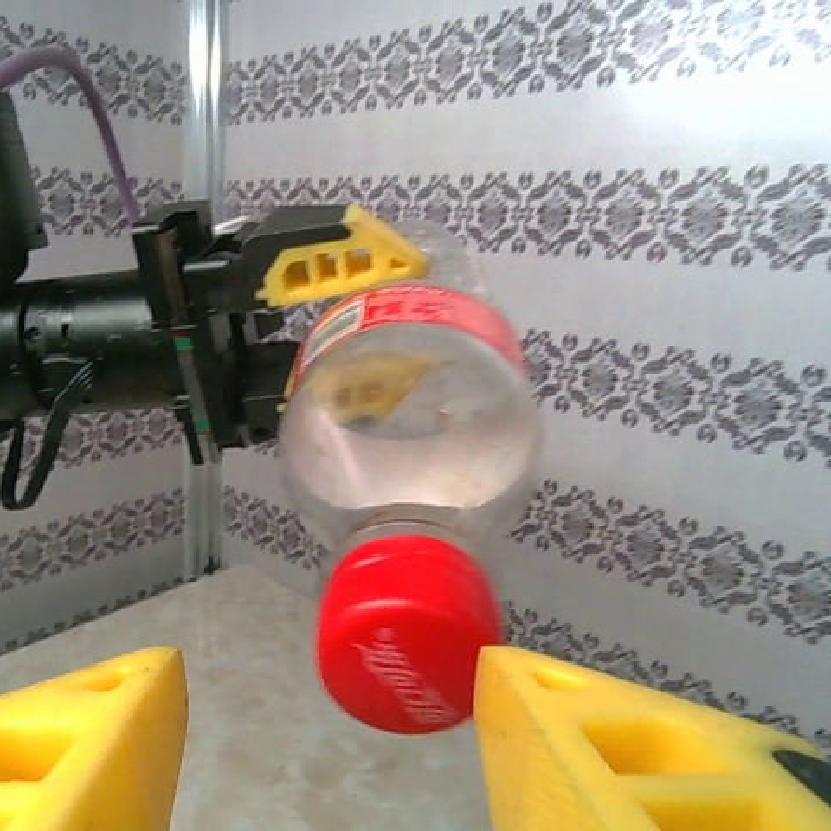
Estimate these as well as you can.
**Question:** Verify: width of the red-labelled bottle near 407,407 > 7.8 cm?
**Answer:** No

